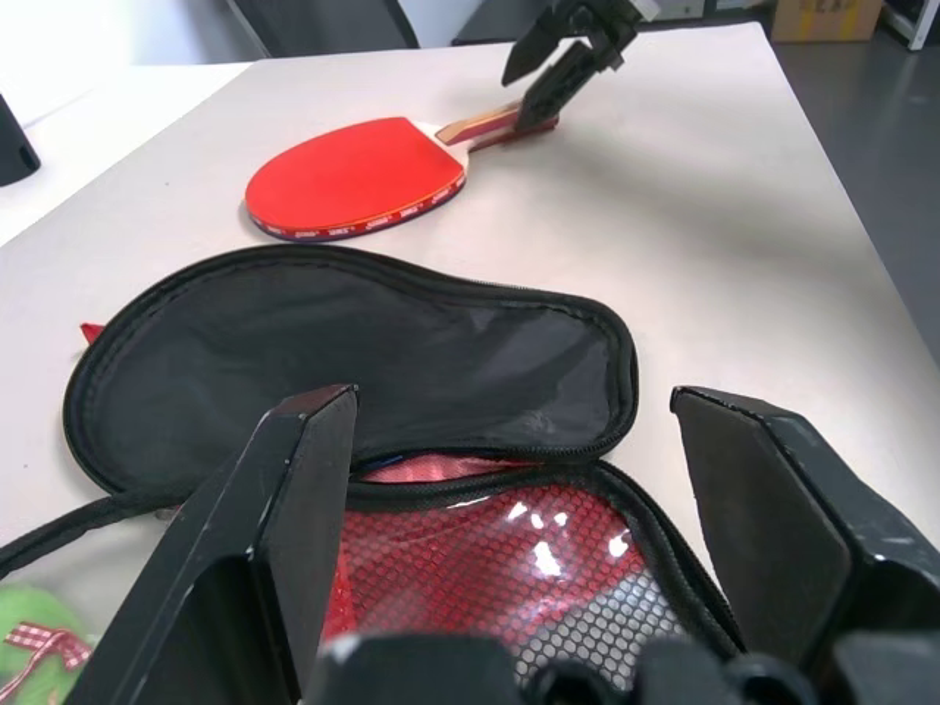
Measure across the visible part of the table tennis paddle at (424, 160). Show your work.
Actual size ≈ 24.0 cm
Edges: (249, 210), (555, 123)
Size in the image = sqrt((555 - 249)^2 + (210 - 123)^2) = 318 px
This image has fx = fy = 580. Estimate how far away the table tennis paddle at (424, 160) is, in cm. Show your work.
Distance = focal length * actual size / size in the image = 580 * 24.0 / 318 = 43.8 cm
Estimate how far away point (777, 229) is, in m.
0.313
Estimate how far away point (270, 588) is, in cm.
6.1
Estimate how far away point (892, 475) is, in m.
0.200
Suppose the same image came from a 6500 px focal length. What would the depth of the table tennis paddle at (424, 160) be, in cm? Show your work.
Distance = focal length * actual size / size in the image = 6500 * 24.0 / 318 = 490.6 cm
